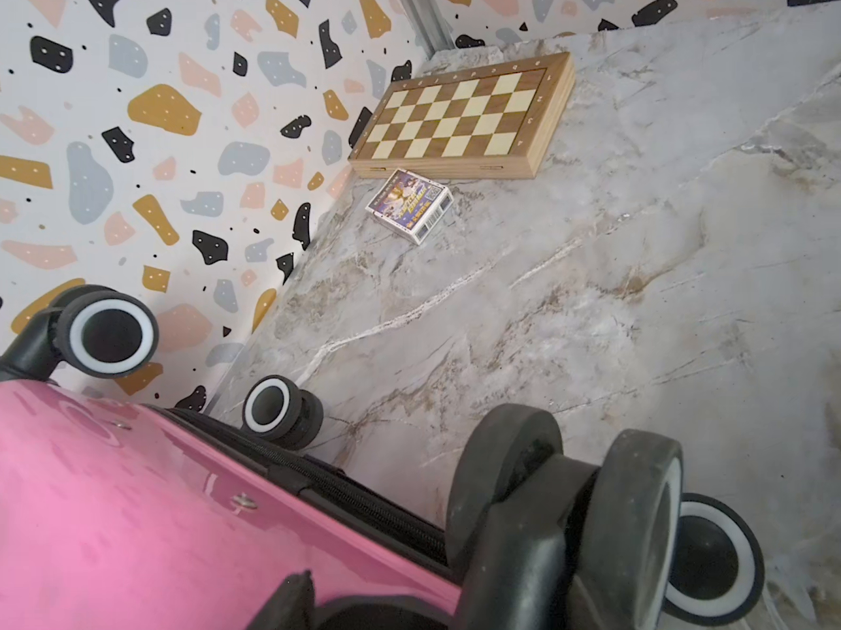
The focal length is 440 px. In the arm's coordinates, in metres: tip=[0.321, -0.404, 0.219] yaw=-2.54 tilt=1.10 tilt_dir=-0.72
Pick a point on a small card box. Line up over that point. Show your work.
Small card box: pixel (408, 205)
Where the gripper would land: (456, 594)
Offset right in the picture ≈ -0.119 m
Offset up in the picture ≈ 0.350 m
Picture right, in the arm's axes = (cos(yaw), sin(yaw)) = (cos(-2.54), sin(-2.54)) = (-0.824, -0.566)
Picture up, in the arm's axes = (-sin(yaw), cos(yaw)) = (0.566, -0.824)
Move = offset right * picture right + offset up * picture up = -0.119 * (-0.824, -0.566) + 0.350 * (0.566, -0.824) = (0.296, -0.221) m
Goal = tip + move = (0.321, -0.404) + (0.296, -0.221) = (0.617, -0.625) m
Length of the move = sqrt(0.296^2 + (-0.221)^2) = 0.369 m
Lined up already (within 0.02 m)? 0.369 >= 0.02, so no
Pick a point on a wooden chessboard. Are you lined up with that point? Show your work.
Wooden chessboard: pixel (465, 119)
Where the gripper would land: (456, 594)
Offset right in the picture ≈ -0.045 m, ignoring height (the point only appears right of the landing spot because of the viewpoint)
Offset up in the picture ≈ 0.418 m
Picture right, in the arm's axes = (cos(yaw), sin(yaw)) = (cos(-2.54), sin(-2.54)) = (-0.824, -0.566)
Picture up, in the arm's axes = (-sin(yaw), cos(yaw)) = (0.566, -0.824)
Move = offset right * picture right + offset up * picture up = -0.045 * (-0.824, -0.566) + 0.418 * (0.566, -0.824) = (0.274, -0.319) m
Goal = tip + move = (0.321, -0.404) + (0.274, -0.319) = (0.595, -0.723) m
Length of the move = sqrt(0.274^2 + (-0.319)^2) = 0.421 m
Lined up (within 0.02 m)? 0.421 >= 0.02, so no
